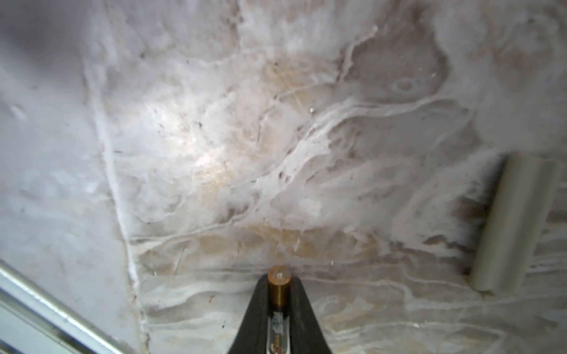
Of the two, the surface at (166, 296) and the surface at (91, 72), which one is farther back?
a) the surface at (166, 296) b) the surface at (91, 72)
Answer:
a
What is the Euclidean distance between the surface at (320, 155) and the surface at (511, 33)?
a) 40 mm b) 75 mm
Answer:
b
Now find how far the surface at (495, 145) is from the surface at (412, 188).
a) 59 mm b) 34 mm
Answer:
b
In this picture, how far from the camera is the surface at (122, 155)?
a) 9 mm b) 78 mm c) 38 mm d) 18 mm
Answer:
b
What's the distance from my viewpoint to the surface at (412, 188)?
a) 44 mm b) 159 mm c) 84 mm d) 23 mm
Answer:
c
